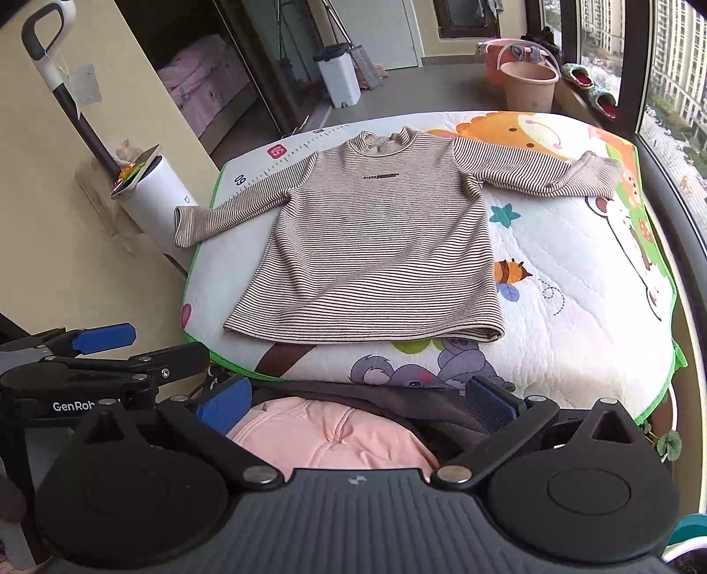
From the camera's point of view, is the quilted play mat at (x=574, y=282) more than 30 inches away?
no
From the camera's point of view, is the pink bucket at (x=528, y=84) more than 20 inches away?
yes
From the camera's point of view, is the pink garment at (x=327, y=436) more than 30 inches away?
no
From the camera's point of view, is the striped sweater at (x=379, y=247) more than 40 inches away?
no
